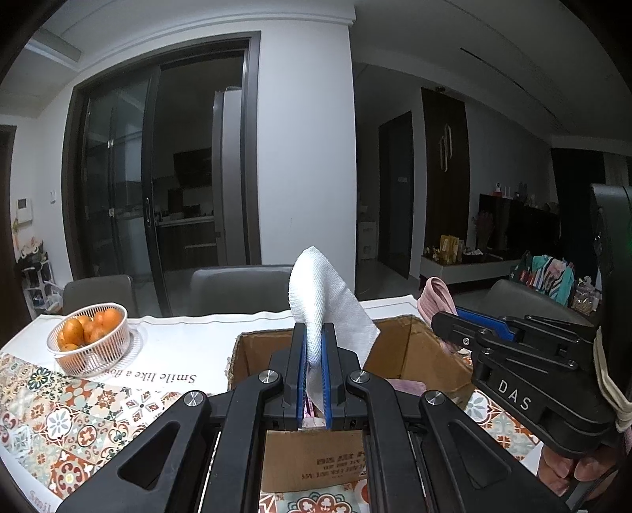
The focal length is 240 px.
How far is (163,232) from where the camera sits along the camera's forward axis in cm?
294.5

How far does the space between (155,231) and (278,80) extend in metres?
1.230

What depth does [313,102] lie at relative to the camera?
1.194 metres

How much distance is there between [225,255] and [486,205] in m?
2.837

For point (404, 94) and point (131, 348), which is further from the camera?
point (404, 94)

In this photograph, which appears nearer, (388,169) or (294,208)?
(294,208)

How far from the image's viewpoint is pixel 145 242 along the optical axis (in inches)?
53.88

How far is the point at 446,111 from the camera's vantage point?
2014 millimetres

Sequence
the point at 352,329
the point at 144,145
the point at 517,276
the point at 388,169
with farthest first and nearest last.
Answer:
the point at 388,169, the point at 144,145, the point at 517,276, the point at 352,329

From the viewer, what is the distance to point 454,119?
2052 mm

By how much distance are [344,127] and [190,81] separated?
1.516 meters

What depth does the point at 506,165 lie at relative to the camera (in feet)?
7.638

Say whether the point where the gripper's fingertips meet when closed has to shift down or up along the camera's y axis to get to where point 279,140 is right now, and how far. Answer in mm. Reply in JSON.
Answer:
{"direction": "up", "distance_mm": 763}

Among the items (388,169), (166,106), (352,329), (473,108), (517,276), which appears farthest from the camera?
(388,169)

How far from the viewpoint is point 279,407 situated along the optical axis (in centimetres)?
6.8

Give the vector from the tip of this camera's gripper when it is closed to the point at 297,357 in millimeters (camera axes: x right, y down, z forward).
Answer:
(-6, 0, -41)

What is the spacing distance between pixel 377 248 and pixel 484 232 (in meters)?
1.716

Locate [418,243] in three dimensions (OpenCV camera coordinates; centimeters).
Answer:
(120.0, -28.4, 259.0)

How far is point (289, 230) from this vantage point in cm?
141.0

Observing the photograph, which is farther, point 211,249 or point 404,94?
point 211,249

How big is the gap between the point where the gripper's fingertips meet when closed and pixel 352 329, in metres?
0.028

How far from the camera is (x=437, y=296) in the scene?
15.8 cm

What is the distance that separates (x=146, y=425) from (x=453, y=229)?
2961mm

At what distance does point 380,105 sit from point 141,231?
320.9 centimetres

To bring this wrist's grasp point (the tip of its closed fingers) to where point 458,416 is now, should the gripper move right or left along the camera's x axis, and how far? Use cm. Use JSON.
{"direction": "right", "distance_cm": 4.4}

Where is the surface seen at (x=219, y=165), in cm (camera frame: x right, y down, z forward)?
(-62.6, -68.7, 142.7)

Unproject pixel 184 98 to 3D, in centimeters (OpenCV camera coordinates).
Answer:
(-133.1, -176.6, 179.1)
